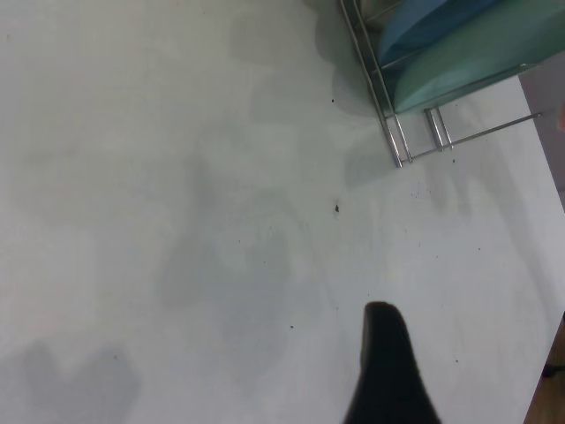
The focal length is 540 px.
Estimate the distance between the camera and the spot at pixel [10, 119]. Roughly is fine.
approx. 20 cm
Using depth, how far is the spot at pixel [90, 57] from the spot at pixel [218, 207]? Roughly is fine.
approx. 9 cm
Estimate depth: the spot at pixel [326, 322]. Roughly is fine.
approx. 31 cm
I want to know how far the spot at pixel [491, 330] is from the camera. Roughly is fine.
approx. 48 cm
